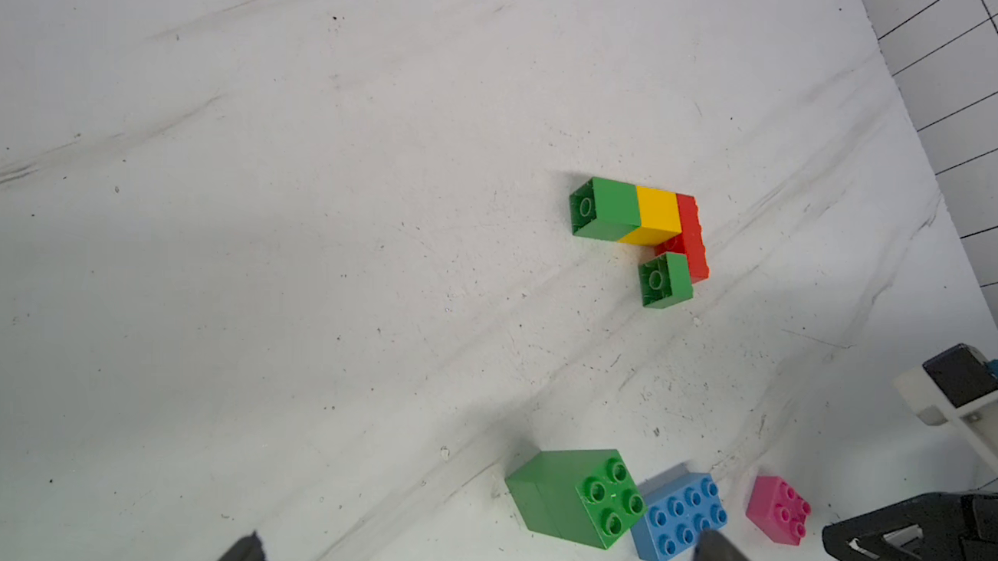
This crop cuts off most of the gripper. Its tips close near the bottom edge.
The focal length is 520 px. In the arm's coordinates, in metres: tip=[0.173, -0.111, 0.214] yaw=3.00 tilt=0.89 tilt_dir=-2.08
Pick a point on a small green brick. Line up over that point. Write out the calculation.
Small green brick: at (604, 204)
Spot straight below the gripper: (300, 495)
Error right in the image ≈ 0.184 m
Error up in the image ≈ 0.174 m
Image right, in the arm's axes = (cos(yaw), sin(yaw)) = (cos(3.00), sin(3.00)) = (-0.990, 0.141)
Image up, in the arm's axes = (-sin(yaw), cos(yaw)) = (-0.141, -0.990)
Move = error right × image right + error up × image up = 0.184 × (-0.990, 0.141) + 0.174 × (-0.141, -0.990) = (-0.207, -0.146) m
New position = tip + move = (0.173, -0.111) + (-0.207, -0.146) = (-0.034, -0.257) m
Distance to move = √((-0.207)² + (-0.146)²) = 0.253 m
Lined up already (within 0.02 m)? 0.253 ≥ 0.02, so no
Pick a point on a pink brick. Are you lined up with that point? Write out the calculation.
Pink brick: at (778, 510)
Spot straight below the gripper: (300, 495)
Error right in the image ≈ 0.319 m
Error up in the image ≈ -0.016 m
Image right, in the arm's axes = (cos(yaw), sin(yaw)) = (cos(3.00), sin(3.00)) = (-0.990, 0.141)
Image up, in the arm's axes = (-sin(yaw), cos(yaw)) = (-0.141, -0.990)
Move = error right × image right + error up × image up = 0.319 × (-0.990, 0.141) + (-0.016) × (-0.141, -0.990) = (-0.314, 0.061) m
New position = tip + move = (0.173, -0.111) + (-0.314, 0.061) = (-0.141, -0.050) m
Distance to move = √((-0.314)² + 0.061²) = 0.320 m
Lined up (within 0.02 m)? 0.320 ≥ 0.02, so no
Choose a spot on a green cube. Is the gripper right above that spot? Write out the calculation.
Green cube: at (573, 491)
Spot straight below the gripper: (300, 495)
Error right in the image ≈ 0.120 m
Error up in the image ≈ 0.002 m
Image right, in the arm's axes = (cos(yaw), sin(yaw)) = (cos(3.00), sin(3.00)) = (-0.990, 0.141)
Image up, in the arm's axes = (-sin(yaw), cos(yaw)) = (-0.141, -0.990)
Move = error right × image right + error up × image up = 0.120 × (-0.990, 0.141) + 0.002 × (-0.141, -0.990) = (-0.119, 0.015) m
New position = tip + move = (0.173, -0.111) + (-0.119, 0.015) = (0.054, -0.096) m
Distance to move = √((-0.119)² + 0.015²) = 0.120 m
Lined up (within 0.02 m)? 0.120 ≥ 0.02, so no
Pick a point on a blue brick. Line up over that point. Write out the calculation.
Blue brick: at (686, 510)
Spot straight below the gripper: (300, 495)
Error right in the image ≈ 0.237 m
Error up in the image ≈ -0.013 m
Image right, in the arm's axes = (cos(yaw), sin(yaw)) = (cos(3.00), sin(3.00)) = (-0.990, 0.141)
Image up, in the arm's axes = (-sin(yaw), cos(yaw)) = (-0.141, -0.990)
Move = error right × image right + error up × image up = 0.237 × (-0.990, 0.141) + (-0.013) × (-0.141, -0.990) = (-0.233, 0.046) m
New position = tip + move = (0.173, -0.111) + (-0.233, 0.046) = (-0.060, -0.065) m
Distance to move = √((-0.233)² + 0.046²) = 0.237 m
Lined up already (within 0.02 m)? 0.237 ≥ 0.02, so no
